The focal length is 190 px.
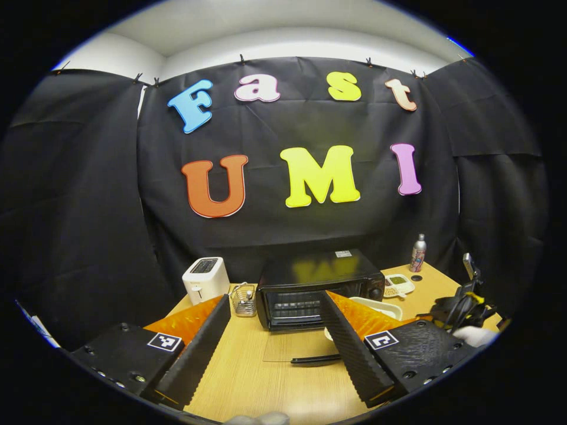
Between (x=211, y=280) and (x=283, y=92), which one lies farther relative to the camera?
(x=283, y=92)

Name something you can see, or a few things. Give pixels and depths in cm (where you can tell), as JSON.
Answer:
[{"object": "slim metal bottle", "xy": [418, 252], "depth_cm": 62.3}, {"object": "black electric oven", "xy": [319, 286], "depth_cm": 41.0}, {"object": "small wire basket", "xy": [244, 299]}, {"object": "table", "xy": [260, 378]}, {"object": "white toaster", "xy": [205, 278], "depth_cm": 53.0}]

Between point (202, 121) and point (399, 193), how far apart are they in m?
1.057

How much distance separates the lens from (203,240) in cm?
79.9

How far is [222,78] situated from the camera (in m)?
0.756

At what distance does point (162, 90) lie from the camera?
71.7 cm

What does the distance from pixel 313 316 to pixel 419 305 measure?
370mm

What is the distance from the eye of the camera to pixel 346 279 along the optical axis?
1.352ft

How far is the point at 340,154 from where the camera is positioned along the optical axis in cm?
80.3

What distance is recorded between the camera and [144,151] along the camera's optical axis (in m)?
0.708

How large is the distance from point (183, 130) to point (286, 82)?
0.607 meters

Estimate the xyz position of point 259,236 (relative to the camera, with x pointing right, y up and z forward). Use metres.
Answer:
(-0.103, -0.120, 0.803)

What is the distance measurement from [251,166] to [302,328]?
734 millimetres

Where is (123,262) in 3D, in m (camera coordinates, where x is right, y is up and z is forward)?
(-0.663, -0.233, 0.547)

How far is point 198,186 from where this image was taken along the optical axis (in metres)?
0.789

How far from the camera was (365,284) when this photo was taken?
0.403 metres

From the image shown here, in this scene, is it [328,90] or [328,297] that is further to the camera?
[328,90]

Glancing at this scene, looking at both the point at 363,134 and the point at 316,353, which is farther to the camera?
the point at 363,134
